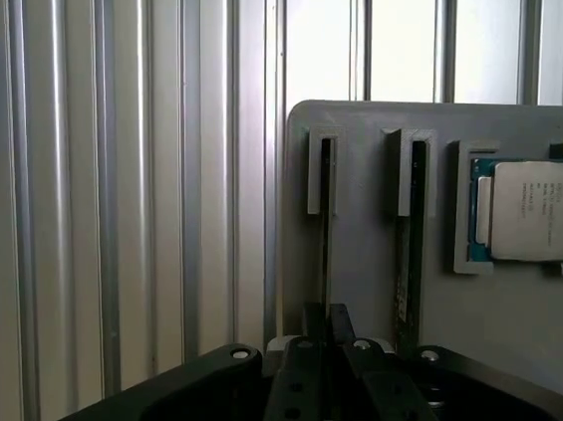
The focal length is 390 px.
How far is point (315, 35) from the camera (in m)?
0.183
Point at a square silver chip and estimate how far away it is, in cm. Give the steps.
Position in the image: (535, 193)
Endpoints: (533, 261), (538, 162)
Size in the image = √((538 − 533)² + (261 − 162)²) = 99 px
Physical size ≈ 4.2 cm
Depth = focal length × physical size / size in the image = 390 × 4.2 / 99 = 16.5 cm
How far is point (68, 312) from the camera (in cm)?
18.8
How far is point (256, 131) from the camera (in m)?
0.185
